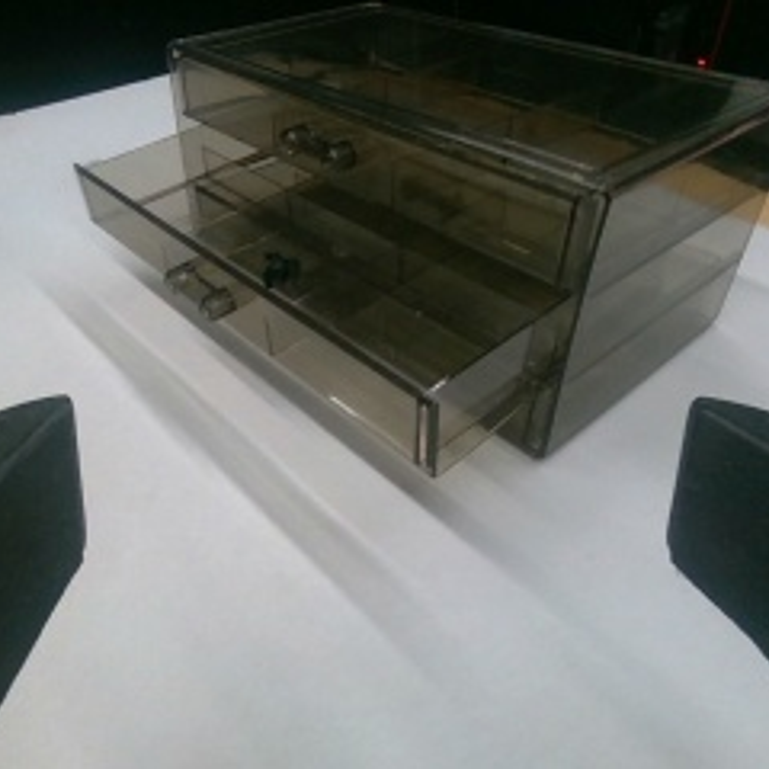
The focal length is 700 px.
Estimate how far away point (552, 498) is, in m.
0.241
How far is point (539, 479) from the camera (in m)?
0.248
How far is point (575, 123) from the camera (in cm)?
30.5
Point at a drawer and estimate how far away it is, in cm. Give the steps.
Location: (392, 312)
Edges: (260, 351), (393, 154)
Span in the image = sqrt((393 - 260)^2 + (351 - 154)^2) = 238 px
Actual span ≈ 8.5 cm
Distance from the camera = focal length * actual span / span in the image = 700 * 8.5 / 238 = 25.0 cm
